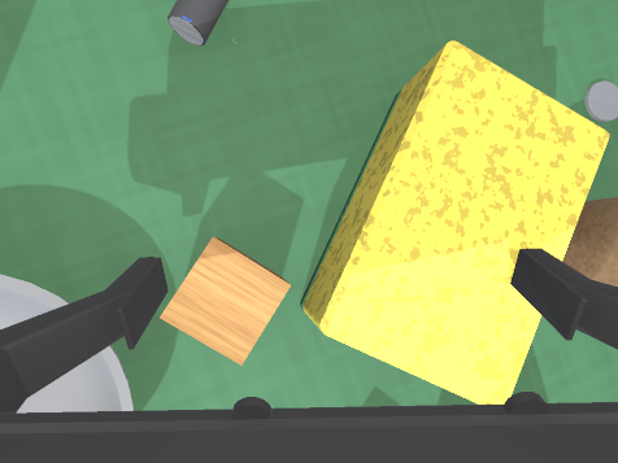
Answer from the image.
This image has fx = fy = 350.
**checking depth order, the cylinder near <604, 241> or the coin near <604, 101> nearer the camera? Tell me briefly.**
The cylinder.

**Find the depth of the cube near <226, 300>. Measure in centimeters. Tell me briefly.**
Depth: 10.2 centimetres.

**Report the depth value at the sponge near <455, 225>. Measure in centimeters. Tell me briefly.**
The camera is 10.3 centimetres from the sponge near <455, 225>.

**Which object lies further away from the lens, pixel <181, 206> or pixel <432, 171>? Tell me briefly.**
Farther: pixel <181, 206>

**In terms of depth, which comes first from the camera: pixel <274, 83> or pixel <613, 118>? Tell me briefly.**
Pixel <274, 83> is the nearer one.

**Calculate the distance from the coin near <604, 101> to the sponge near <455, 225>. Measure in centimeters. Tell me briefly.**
Around 12.1 centimetres, point to point.

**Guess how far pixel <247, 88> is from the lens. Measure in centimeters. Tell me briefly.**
13.4 centimetres.

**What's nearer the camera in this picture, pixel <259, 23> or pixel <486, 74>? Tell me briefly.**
Pixel <486, 74> is the nearer one.

